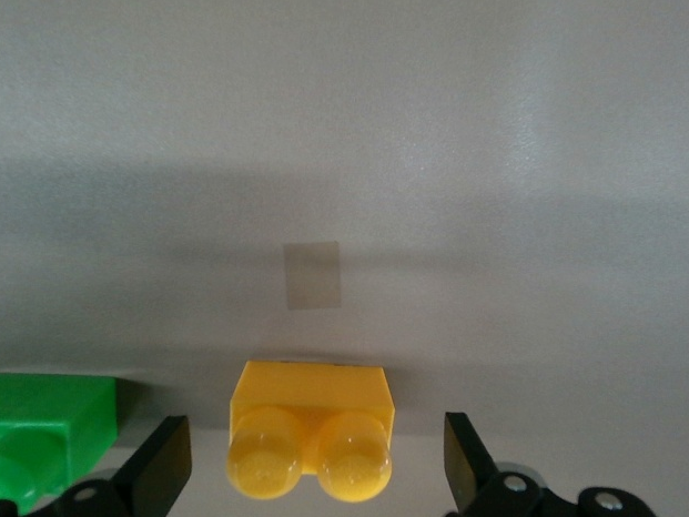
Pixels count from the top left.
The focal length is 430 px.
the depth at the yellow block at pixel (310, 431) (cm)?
16.2
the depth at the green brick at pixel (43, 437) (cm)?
15.5
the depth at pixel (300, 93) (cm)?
17.4
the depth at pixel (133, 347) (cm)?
18.9
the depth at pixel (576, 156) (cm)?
18.5
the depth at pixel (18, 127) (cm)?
17.0
